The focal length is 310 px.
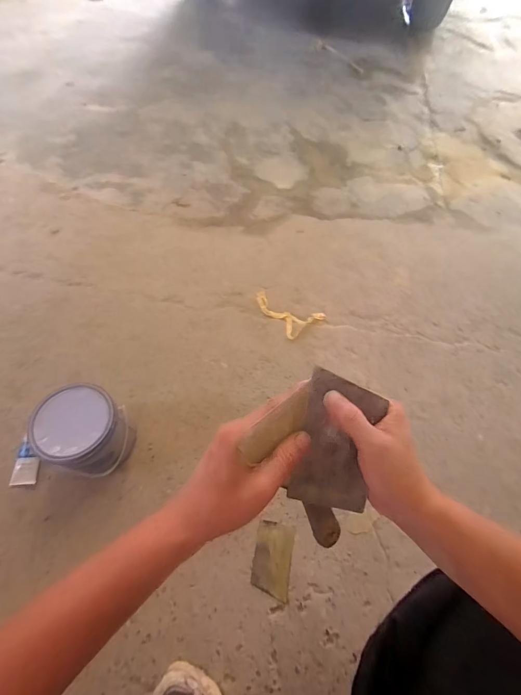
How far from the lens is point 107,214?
1.128 meters

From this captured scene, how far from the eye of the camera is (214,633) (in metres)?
0.579

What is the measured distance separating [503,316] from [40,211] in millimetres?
1615

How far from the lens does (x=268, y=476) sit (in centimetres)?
26.5

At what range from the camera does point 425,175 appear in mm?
1254

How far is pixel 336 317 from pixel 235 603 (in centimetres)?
73.4

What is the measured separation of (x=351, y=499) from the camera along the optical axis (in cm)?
30.0

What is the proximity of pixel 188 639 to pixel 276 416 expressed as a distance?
0.581 meters

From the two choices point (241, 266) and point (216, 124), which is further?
point (216, 124)

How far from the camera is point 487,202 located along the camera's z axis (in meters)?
1.275

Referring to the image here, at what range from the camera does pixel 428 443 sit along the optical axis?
760mm

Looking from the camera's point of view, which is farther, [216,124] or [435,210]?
[216,124]

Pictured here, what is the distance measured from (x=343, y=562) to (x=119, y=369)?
68.1 centimetres

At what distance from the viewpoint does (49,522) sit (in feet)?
2.114

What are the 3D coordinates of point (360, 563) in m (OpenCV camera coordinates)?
(0.206, 0.444, 0.645)

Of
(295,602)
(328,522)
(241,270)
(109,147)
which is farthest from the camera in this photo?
(109,147)

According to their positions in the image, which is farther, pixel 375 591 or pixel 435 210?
pixel 435 210

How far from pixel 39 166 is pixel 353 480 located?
163.5cm

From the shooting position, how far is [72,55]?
1706 mm

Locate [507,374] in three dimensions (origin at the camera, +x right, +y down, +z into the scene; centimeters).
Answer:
(68.0, 7.4, 86.2)

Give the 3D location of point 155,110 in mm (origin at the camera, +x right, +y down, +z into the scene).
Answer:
(-499, -1122, 1485)

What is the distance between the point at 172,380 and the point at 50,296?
48.9 centimetres

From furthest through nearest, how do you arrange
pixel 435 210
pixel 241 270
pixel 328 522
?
pixel 435 210 → pixel 241 270 → pixel 328 522
